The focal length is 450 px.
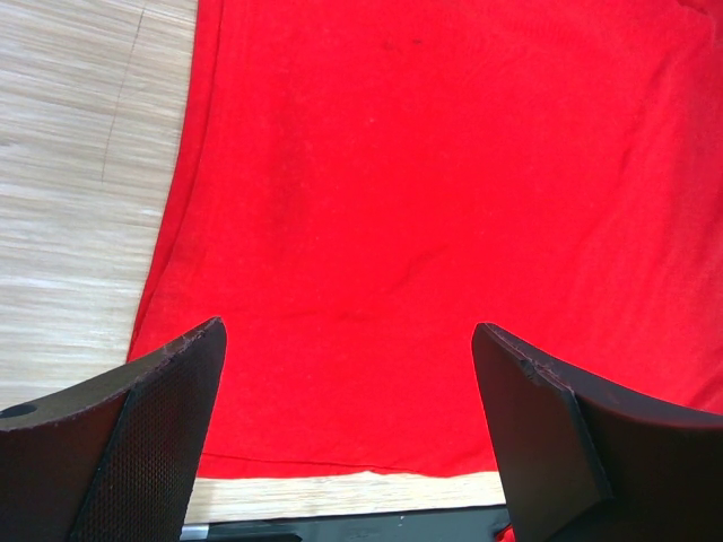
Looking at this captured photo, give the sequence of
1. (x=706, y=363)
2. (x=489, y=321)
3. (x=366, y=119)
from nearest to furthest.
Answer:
(x=366, y=119) → (x=489, y=321) → (x=706, y=363)

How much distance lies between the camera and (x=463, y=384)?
366 millimetres

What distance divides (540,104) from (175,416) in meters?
0.346

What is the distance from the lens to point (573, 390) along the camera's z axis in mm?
87

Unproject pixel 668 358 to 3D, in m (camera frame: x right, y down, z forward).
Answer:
(0.303, 0.084, 0.434)

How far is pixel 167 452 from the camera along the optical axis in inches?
3.95

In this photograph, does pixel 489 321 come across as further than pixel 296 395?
Yes

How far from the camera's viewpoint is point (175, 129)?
272mm

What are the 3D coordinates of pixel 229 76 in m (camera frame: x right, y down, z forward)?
(-0.083, -0.123, 0.275)

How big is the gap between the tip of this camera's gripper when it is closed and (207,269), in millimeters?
173

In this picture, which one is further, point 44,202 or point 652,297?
point 652,297

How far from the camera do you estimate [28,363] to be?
0.876 ft

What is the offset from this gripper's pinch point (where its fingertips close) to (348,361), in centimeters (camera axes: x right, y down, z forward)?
(-0.7, 4.8, 18.2)

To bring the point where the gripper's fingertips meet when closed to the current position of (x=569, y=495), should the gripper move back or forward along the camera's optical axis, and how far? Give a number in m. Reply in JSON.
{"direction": "back", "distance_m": 0.064}

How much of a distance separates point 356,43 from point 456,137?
9.7 cm

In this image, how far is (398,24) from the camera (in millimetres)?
301

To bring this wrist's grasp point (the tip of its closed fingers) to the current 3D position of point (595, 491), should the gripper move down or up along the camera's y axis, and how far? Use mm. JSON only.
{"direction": "down", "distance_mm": 20}

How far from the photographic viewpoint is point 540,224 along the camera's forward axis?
1.191 feet

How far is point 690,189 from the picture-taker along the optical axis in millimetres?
407

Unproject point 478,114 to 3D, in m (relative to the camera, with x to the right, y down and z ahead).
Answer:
(0.087, -0.119, 0.331)

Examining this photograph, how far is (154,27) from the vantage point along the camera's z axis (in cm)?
26.0

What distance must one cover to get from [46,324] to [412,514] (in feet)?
1.018

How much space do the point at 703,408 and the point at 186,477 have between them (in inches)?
21.36

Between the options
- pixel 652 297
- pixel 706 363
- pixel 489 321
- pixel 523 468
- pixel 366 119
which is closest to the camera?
pixel 523 468

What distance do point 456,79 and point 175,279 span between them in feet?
0.791

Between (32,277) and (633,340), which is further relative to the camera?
(633,340)

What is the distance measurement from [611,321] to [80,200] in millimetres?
430
